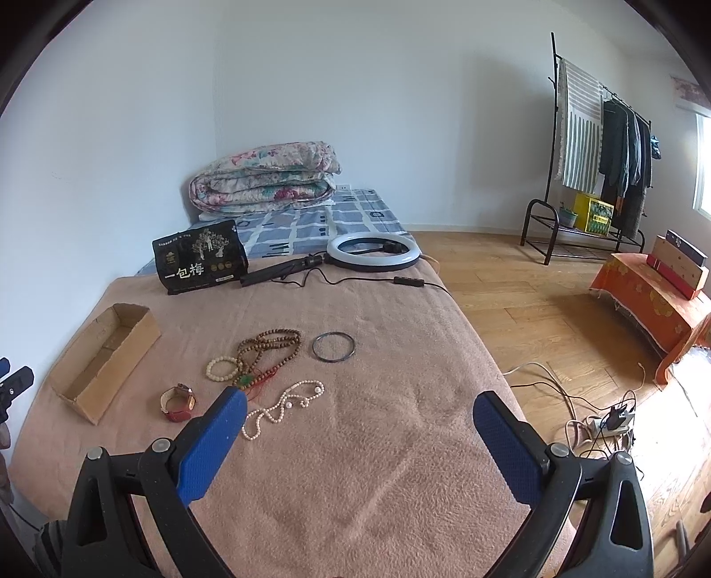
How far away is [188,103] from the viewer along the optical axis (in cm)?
93.1

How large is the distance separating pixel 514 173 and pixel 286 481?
7.297 feet

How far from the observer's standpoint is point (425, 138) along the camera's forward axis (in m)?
1.50

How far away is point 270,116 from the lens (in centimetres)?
131.5

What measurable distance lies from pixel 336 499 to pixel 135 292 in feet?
2.49

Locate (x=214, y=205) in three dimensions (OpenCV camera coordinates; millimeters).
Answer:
(-695, -502, 1130)

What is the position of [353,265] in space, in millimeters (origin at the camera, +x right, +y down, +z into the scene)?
(-11, -104, 655)

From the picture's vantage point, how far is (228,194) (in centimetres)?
112.7

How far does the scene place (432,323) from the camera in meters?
0.48

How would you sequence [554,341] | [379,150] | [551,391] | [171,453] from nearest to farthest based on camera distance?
[171,453]
[551,391]
[554,341]
[379,150]

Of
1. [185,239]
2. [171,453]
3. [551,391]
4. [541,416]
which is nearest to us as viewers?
[171,453]

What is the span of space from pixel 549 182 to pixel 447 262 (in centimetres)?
92.8

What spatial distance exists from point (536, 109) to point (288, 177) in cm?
190.1

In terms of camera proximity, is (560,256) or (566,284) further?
(560,256)

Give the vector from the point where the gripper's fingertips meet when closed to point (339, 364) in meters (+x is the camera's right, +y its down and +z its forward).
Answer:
(-0.029, 0.047, 0.279)

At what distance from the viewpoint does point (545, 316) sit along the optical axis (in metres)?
1.03

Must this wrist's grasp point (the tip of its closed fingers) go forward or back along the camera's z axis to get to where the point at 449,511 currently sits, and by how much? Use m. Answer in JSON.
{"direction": "forward", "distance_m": 0.093}

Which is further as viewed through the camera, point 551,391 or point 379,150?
point 379,150

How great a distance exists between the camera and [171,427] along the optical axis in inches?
11.60

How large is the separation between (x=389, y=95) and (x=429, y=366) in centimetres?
169.0

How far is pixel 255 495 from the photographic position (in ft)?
0.78

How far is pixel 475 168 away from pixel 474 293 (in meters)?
1.04

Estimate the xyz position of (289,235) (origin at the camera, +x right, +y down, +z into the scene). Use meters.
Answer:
(-0.241, -0.260, 0.930)

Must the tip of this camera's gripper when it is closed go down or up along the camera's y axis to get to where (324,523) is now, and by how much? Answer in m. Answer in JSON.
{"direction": "down", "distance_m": 0.185}

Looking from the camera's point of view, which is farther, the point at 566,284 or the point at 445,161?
the point at 445,161

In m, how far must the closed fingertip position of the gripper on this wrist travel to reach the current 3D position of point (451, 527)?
0.23

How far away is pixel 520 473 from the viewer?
0.212 feet
